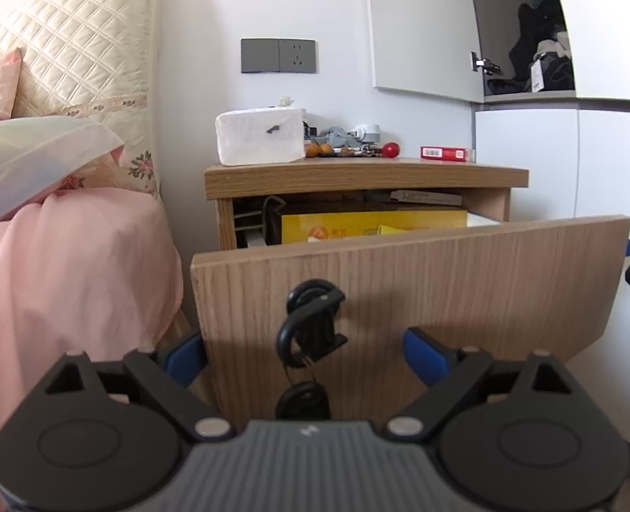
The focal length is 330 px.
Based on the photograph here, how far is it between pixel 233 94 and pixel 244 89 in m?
0.026

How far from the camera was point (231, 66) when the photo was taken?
614 millimetres

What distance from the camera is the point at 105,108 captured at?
44.8 centimetres

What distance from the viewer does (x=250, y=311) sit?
12.3cm

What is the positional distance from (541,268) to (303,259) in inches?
5.86

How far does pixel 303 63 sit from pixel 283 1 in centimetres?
17.6

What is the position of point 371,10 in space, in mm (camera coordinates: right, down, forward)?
(139, -603, 628)

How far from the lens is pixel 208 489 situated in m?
0.041

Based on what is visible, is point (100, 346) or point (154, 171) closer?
point (100, 346)

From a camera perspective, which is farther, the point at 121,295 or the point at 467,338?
the point at 121,295

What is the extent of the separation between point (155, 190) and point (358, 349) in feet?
1.811

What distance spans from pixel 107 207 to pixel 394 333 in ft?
1.160

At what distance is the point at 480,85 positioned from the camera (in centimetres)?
75.2

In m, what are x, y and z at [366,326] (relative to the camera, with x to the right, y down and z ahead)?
(0.022, 0.031, 0.138)

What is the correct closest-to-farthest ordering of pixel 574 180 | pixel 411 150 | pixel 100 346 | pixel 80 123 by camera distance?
pixel 100 346 → pixel 80 123 → pixel 574 180 → pixel 411 150

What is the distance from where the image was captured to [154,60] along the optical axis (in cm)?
52.9

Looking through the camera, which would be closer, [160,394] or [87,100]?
[160,394]

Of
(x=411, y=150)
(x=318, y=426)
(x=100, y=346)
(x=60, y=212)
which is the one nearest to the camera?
(x=318, y=426)

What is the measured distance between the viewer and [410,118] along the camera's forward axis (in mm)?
762

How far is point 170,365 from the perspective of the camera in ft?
0.323

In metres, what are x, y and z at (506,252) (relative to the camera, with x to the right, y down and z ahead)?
(0.101, -0.002, 0.152)

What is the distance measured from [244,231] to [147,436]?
28.7cm

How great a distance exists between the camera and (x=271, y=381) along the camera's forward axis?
13.3 cm
